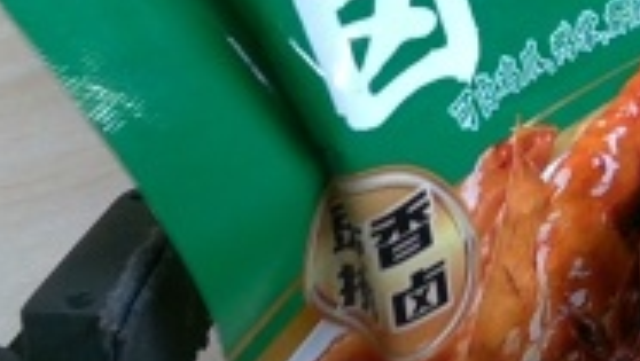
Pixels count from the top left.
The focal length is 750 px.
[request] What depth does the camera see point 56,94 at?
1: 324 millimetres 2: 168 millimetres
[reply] 2
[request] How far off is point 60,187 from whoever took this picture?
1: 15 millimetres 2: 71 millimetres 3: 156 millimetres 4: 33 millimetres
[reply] 3
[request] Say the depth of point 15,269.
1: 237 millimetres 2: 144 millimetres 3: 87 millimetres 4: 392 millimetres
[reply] 2
